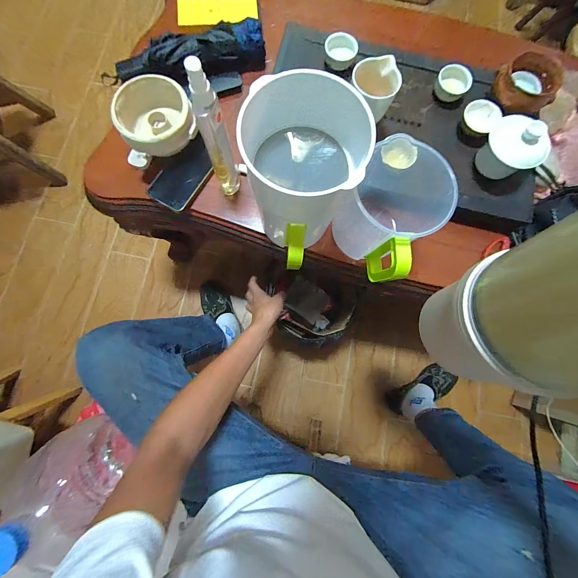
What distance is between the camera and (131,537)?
0.746 ft

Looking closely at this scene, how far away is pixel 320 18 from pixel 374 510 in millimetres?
974

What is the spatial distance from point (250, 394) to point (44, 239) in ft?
2.924

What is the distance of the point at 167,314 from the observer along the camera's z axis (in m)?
0.870

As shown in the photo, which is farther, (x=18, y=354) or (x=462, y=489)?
(x=18, y=354)

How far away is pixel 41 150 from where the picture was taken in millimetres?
981

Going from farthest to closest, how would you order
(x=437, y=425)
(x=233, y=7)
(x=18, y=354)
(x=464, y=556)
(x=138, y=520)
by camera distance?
(x=18, y=354)
(x=437, y=425)
(x=233, y=7)
(x=464, y=556)
(x=138, y=520)

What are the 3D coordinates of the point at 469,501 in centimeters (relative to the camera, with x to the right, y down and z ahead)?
(29.9, 35.2, 43.4)

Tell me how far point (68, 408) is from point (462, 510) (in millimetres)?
1081

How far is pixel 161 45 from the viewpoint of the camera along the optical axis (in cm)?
44.3

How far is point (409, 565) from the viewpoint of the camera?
1.351 feet

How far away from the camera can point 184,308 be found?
861 mm

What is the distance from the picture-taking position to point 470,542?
0.409 metres

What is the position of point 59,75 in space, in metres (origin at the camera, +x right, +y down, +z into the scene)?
(-0.961, -0.896, 1.054)

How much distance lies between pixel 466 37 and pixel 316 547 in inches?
36.70

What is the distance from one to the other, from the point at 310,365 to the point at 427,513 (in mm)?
462

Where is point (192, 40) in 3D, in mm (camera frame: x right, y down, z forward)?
(-172, -443, 450)

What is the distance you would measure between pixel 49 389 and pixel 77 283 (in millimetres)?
367

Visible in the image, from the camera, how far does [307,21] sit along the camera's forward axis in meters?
0.538

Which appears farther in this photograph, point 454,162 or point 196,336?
point 196,336

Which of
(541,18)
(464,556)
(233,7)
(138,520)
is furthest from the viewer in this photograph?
(541,18)

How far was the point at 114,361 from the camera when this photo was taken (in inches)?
15.04
